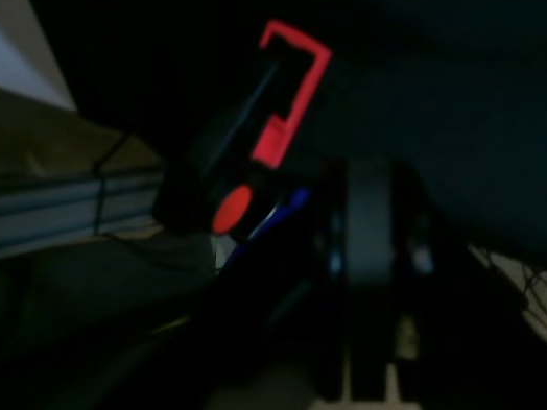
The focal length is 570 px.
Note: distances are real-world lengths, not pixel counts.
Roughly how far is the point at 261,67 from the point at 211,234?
2.68 inches

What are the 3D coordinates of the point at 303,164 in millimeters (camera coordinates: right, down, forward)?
(14, -17, 247)

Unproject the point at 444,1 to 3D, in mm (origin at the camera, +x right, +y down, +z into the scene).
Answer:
(64, -76, 206)

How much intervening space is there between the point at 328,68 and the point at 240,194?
6.3 cm

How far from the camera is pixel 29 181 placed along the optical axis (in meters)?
0.626

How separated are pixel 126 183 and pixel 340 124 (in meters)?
0.517

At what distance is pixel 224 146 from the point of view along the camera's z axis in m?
0.217

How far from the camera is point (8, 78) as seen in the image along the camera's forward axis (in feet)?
1.132

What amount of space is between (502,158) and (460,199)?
0.89 inches

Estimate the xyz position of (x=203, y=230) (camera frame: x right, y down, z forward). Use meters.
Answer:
(-0.026, 0.010, 0.230)

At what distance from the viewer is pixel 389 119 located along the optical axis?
225 millimetres

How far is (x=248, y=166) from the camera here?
0.232 m

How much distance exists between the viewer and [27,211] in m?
0.612

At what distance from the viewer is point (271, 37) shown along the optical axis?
23.0 centimetres

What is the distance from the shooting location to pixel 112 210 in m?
0.697

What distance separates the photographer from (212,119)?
220mm
